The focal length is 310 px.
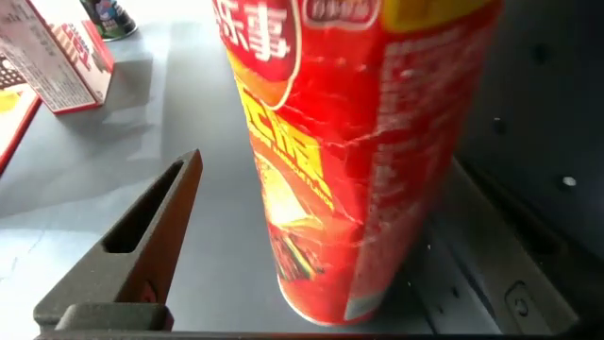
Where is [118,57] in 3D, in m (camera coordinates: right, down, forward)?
(-0.238, -0.147, 0.400)

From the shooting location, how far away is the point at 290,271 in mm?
140

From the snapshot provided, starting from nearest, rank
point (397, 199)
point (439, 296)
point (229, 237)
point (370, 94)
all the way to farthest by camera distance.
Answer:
point (370, 94) < point (397, 199) < point (439, 296) < point (229, 237)

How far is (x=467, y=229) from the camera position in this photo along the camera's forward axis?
0.335ft

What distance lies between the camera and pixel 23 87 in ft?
1.152

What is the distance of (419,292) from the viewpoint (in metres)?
0.175

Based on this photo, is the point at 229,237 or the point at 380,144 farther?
the point at 229,237

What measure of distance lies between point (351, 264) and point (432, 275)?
6.4 cm

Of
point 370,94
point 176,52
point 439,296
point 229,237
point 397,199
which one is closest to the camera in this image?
point 370,94

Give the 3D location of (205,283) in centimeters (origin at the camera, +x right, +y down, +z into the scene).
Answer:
(-6.4, 7.7, 20.6)

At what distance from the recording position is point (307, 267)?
12.6 cm

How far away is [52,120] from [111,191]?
0.455ft

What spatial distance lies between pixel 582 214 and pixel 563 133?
0.80 inches

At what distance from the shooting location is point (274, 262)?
0.211 m

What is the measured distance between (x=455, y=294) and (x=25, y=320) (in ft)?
0.816

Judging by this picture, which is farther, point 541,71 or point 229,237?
point 229,237

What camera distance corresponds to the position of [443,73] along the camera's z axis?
2.41 inches

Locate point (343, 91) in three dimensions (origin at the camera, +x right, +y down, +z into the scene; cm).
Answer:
(0.9, -1.6, 6.3)

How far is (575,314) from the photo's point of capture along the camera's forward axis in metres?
0.063

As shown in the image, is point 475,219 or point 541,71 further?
point 475,219

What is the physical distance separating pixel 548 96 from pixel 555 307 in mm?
49

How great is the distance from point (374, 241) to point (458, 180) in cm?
3.6

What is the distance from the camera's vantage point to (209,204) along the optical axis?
244mm
